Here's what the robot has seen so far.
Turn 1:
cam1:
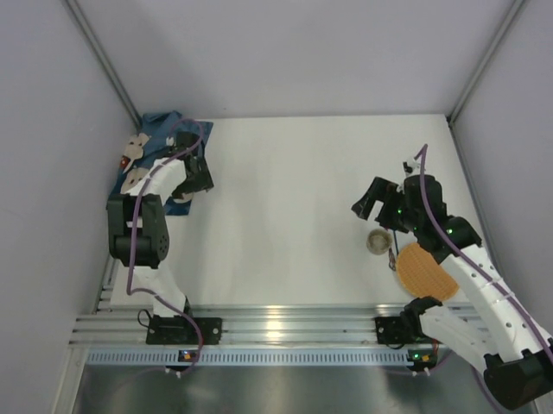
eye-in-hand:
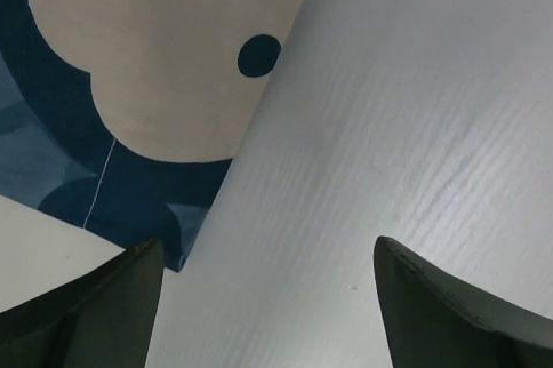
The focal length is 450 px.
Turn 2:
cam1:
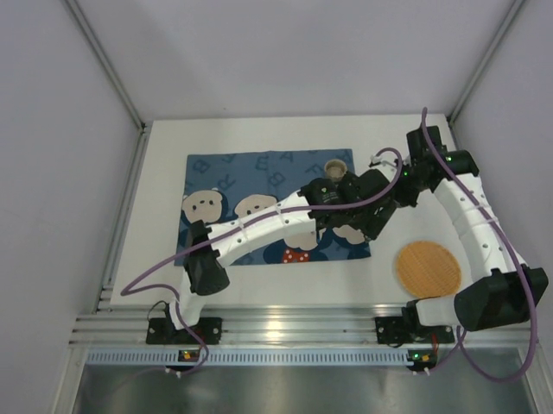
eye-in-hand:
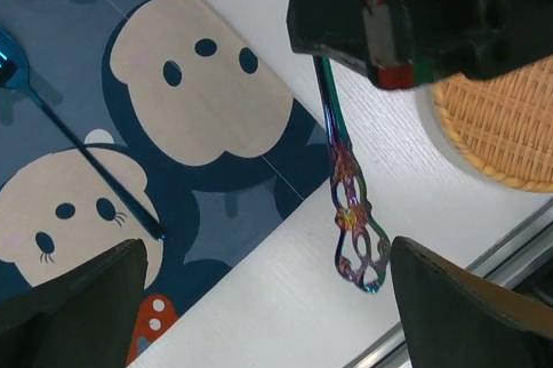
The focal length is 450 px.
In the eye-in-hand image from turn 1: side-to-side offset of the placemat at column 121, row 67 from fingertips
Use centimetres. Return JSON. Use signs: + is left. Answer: {"left_cm": 5.7}
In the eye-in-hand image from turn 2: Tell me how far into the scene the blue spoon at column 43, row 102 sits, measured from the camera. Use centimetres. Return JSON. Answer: {"value_cm": 33.5}
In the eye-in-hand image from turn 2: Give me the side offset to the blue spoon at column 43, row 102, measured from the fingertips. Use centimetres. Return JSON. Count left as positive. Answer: {"left_cm": 17.0}
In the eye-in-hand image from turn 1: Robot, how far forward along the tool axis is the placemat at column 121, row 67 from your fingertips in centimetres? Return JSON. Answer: {"value_cm": 6.7}
